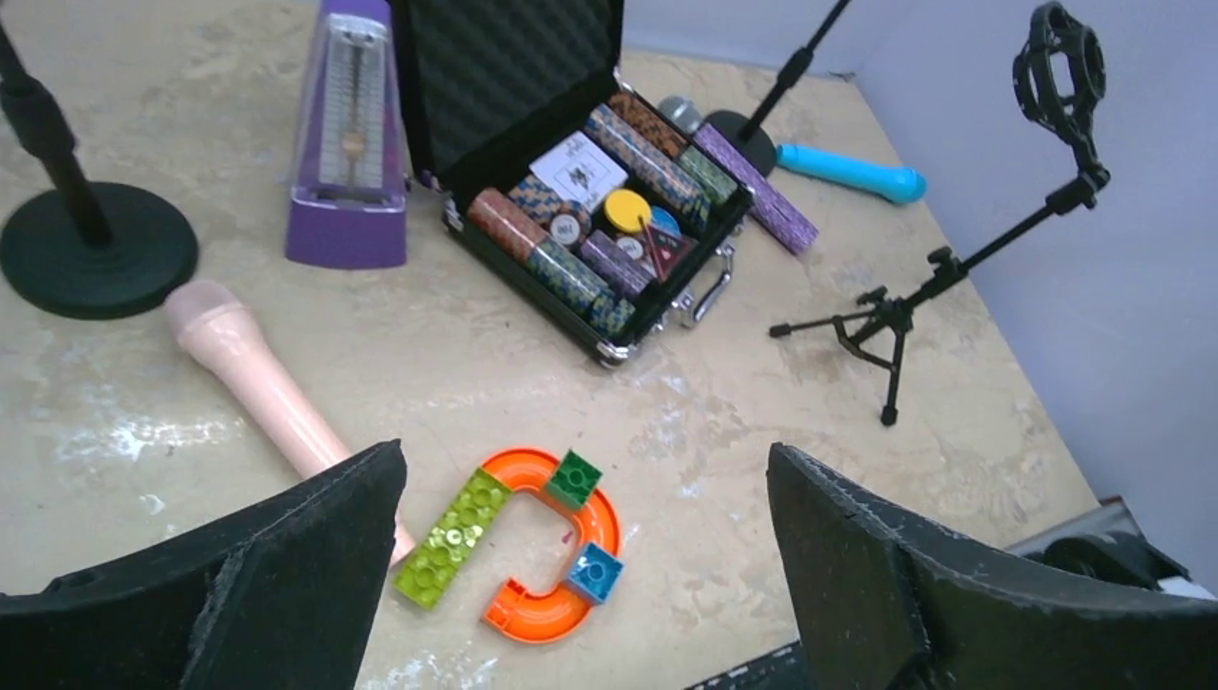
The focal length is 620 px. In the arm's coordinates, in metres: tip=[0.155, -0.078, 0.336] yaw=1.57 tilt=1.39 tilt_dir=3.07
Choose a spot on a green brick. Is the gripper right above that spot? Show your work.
Green brick: at (424, 578)
Going straight down, the gripper lands at: (419, 616)
Offset right in the picture ≈ -0.002 m
Offset up in the picture ≈ 0.021 m
Picture right, in the arm's axes = (cos(yaw), sin(yaw)) = (cos(1.57), sin(1.57)) = (0.001, 1.000)
Picture up, in the arm's axes = (-sin(yaw), cos(yaw)) = (-1.000, 0.001)
Move = offset right × picture right + offset up × picture up = -0.002 × (0.001, 1.000) + 0.021 × (-1.000, 0.001) = (-0.021, -0.002) m
Goal = tip + move = (0.155, -0.078) + (-0.021, -0.002) = (0.134, -0.080) m
Length of the move = √((-0.021)² + (-0.002)²) = 0.021 m
Lined up (within 0.02 m)? 0.021 ≥ 0.02, so no
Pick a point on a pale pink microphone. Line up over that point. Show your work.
Pale pink microphone: at (213, 322)
Going straight down, the gripper lands at: (419, 616)
Offset right in the picture ≈ -0.164 m
Offset up in the picture ≈ 0.166 m
Picture right, in the arm's axes = (cos(yaw), sin(yaw)) = (cos(1.57), sin(1.57)) = (0.001, 1.000)
Picture up, in the arm's axes = (-sin(yaw), cos(yaw)) = (-1.000, 0.001)
Move = offset right × picture right + offset up × picture up = -0.164 × (0.001, 1.000) + 0.166 × (-1.000, 0.001) = (-0.166, -0.164) m
Goal = tip + move = (0.155, -0.078) + (-0.166, -0.164) = (-0.011, -0.242) m
Length of the move = √((-0.166)² + (-0.164)²) = 0.233 m
Already lined up (within 0.02 m)? 0.233 ≥ 0.02, so no
